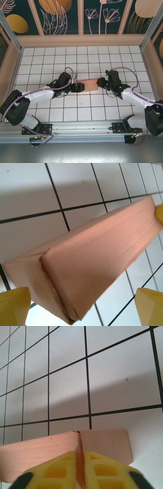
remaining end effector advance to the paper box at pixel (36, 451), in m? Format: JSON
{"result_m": 0.020}
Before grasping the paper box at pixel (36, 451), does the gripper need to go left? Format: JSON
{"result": true}
